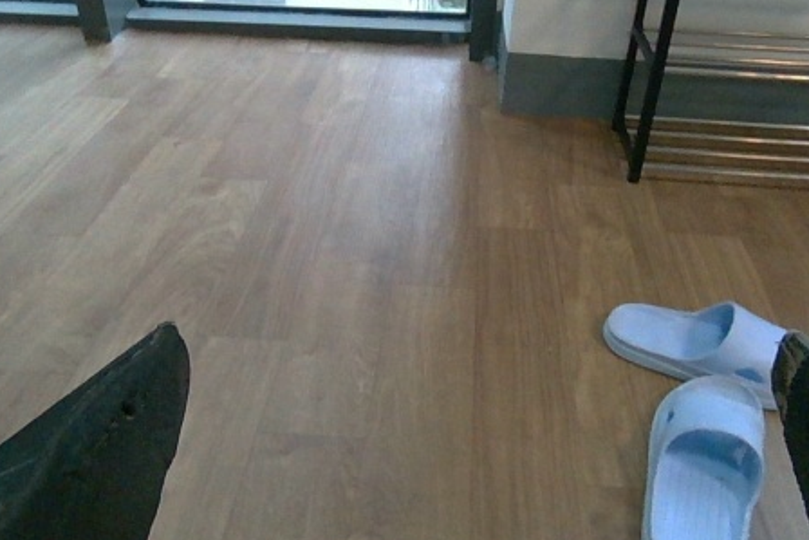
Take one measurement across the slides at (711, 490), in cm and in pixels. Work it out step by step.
Actual size ≈ 9.3 cm
Edge pixels: (646, 485), (760, 495)
Apparent size = √((760 − 646)² + (495 − 485)²) = 114 px
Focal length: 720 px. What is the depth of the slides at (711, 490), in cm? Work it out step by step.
Depth = focal length × actual size / apparent size = 720 × 9.3 / 114 = 58.7 cm
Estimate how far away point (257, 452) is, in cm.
67.7
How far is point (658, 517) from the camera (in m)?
0.602
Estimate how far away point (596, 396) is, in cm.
74.2
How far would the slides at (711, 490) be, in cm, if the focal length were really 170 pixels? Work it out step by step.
Depth = focal length × actual size / apparent size = 170 × 9.3 / 114 = 13.9 cm
